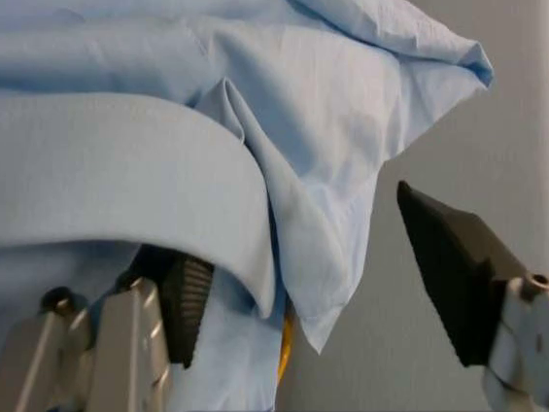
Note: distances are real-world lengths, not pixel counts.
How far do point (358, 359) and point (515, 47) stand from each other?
58.1 cm

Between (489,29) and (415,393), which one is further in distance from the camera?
(489,29)

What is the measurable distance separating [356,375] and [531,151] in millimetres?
433

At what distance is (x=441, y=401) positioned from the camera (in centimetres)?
41.9

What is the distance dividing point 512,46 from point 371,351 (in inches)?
22.12

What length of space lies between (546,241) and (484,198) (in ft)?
0.325

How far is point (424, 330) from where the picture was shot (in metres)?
0.458

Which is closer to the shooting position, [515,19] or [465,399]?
[465,399]

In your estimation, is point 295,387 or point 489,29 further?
point 489,29

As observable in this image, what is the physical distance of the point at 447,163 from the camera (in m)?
0.562

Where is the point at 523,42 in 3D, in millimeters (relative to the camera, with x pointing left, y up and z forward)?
(-511, 252, 630)

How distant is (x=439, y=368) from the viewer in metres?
0.436

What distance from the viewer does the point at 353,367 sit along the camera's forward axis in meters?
0.461

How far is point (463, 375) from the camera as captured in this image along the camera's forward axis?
0.427m

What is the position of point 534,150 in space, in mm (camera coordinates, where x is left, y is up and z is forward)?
(-462, 74, 541)

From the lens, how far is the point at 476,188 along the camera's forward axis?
0.531 metres

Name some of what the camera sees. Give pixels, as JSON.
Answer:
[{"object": "shirt", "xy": [295, 101]}]

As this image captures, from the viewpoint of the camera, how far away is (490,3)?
2.256ft
